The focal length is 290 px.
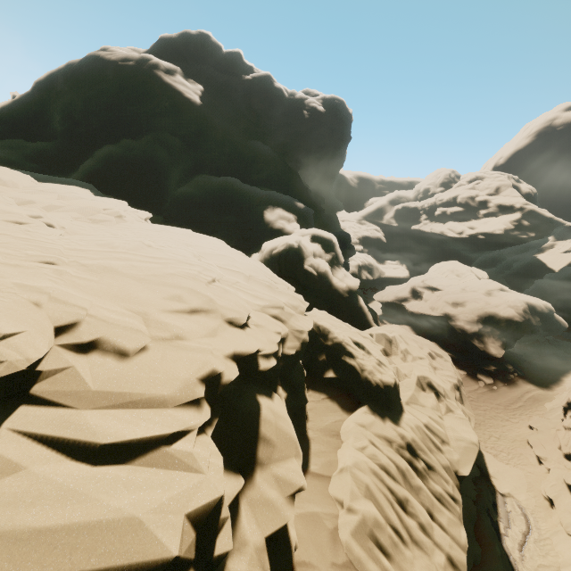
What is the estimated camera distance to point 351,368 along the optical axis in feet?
45.4

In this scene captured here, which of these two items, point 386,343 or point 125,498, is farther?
point 386,343

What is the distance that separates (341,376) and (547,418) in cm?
1852

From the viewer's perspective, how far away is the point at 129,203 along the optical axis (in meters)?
27.4

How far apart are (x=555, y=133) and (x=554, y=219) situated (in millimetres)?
60140

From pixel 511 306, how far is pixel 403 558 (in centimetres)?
2849

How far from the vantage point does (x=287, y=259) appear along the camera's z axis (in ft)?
66.6

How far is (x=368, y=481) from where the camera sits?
10000 mm

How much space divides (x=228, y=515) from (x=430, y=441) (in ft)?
36.7

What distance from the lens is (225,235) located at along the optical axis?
2761 cm

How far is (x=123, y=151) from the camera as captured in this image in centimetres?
2822

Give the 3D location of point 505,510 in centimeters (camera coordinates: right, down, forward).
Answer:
(1086, 1112, 1409)

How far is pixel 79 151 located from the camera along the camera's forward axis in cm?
2983

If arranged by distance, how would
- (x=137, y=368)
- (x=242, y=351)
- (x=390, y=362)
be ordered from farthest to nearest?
(x=390, y=362) → (x=242, y=351) → (x=137, y=368)

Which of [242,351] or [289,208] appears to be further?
[289,208]

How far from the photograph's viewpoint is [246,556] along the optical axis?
5629mm

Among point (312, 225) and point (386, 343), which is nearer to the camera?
point (386, 343)

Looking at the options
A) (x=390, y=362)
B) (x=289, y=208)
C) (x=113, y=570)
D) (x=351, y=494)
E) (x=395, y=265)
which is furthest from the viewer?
(x=395, y=265)

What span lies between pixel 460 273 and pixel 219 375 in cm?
3863

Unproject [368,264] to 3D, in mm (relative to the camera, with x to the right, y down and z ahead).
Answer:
(15176, -3855, 52500)

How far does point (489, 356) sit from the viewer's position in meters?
26.1

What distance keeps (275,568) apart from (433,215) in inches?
2475

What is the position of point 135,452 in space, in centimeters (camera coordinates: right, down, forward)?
(-239, 266, 455)
